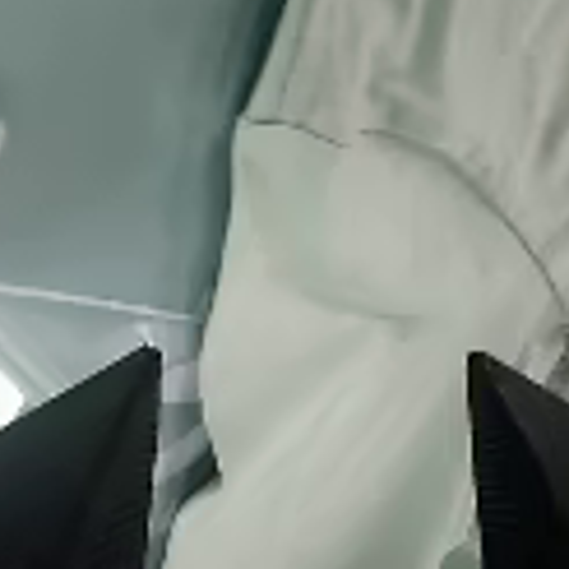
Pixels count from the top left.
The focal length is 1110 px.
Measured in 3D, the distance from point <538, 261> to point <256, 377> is 12.6 centimetres.
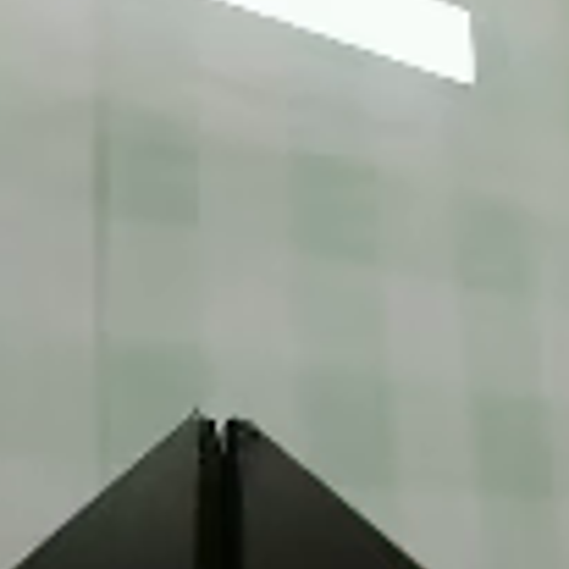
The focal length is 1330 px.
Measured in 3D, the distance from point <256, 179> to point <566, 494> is 16.7 centimetres.
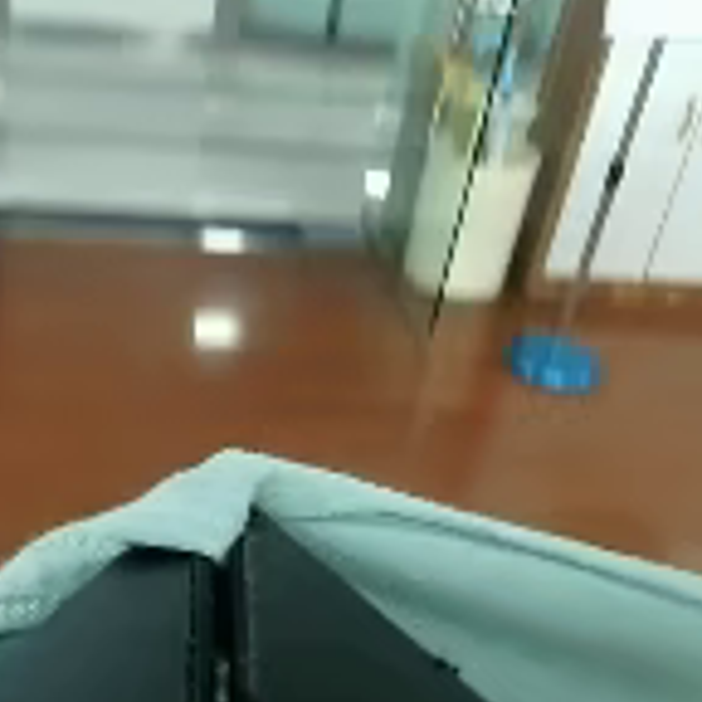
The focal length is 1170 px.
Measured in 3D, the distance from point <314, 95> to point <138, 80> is 25.9 centimetres.
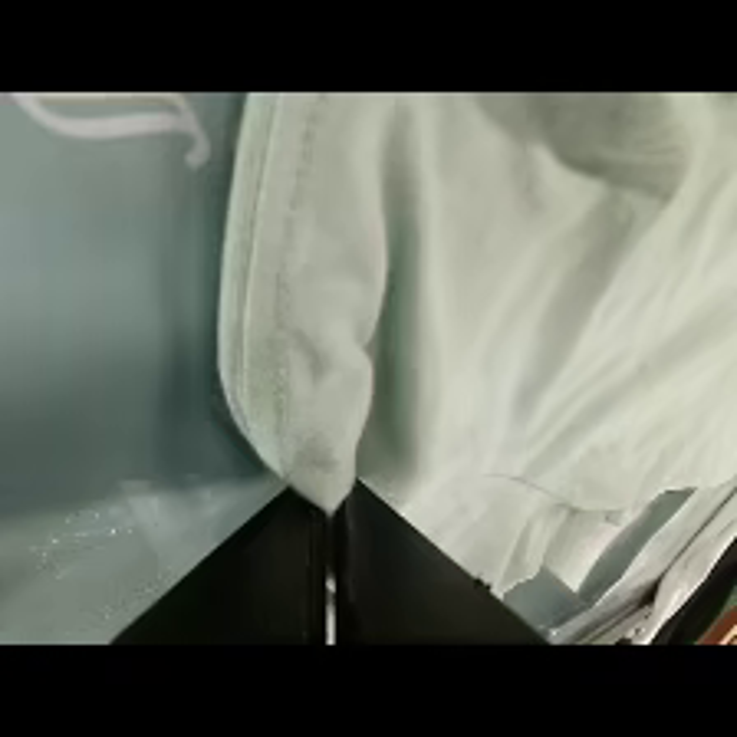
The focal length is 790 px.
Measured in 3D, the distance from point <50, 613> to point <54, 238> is 8.1 centimetres.
